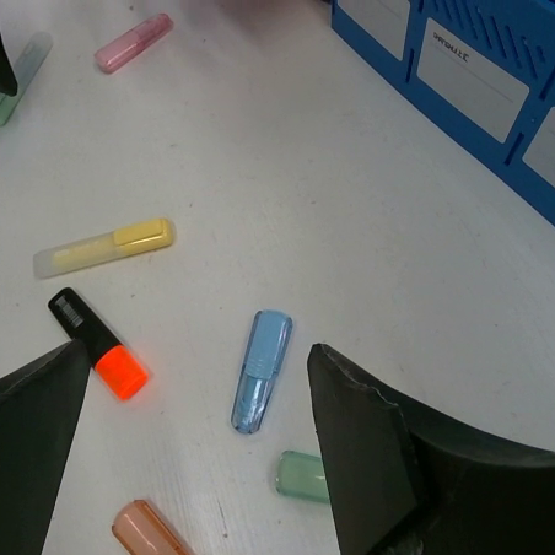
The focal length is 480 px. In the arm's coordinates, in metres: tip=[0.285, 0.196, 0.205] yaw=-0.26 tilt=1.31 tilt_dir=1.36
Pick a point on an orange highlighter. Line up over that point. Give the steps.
Orange highlighter: at (120, 371)
Where the gripper would land: (260, 441)
Error right in the image: about -0.097 m
Error up in the image: about 0.048 m
Image right, in the arm's axes = (cos(yaw), sin(yaw)) = (cos(-0.26), sin(-0.26)) = (0.966, -0.257)
Image up, in the arm's axes = (-sin(yaw), cos(yaw)) = (0.257, 0.966)
Move = error right * image right + error up * image up = -0.097 * (0.966, -0.257) + 0.048 * (0.257, 0.966) = (-0.081, 0.071) m
Target = tip + move = (0.285, 0.196) + (-0.081, 0.071) = (0.204, 0.267) m
Distance to move = sqrt((-0.081)^2 + 0.071^2) = 0.108 m
Already lined up (within 0.02 m)? 0.108 >= 0.02, so no
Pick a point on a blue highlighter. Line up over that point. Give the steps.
Blue highlighter: at (270, 334)
Where the gripper would land: (260, 441)
Error right in the image: about 0.011 m
Error up in the image: about 0.069 m
Image right, in the arm's axes = (cos(yaw), sin(yaw)) = (cos(-0.26), sin(-0.26)) = (0.966, -0.257)
Image up, in the arm's axes = (-sin(yaw), cos(yaw)) = (0.257, 0.966)
Move = error right * image right + error up * image up = 0.011 * (0.966, -0.257) + 0.069 * (0.257, 0.966) = (0.028, 0.064) m
Target = tip + move = (0.285, 0.196) + (0.028, 0.064) = (0.313, 0.260) m
Distance to move = sqrt(0.028^2 + 0.064^2) = 0.070 m
Already lined up (within 0.02 m)? 0.070 >= 0.02, so no
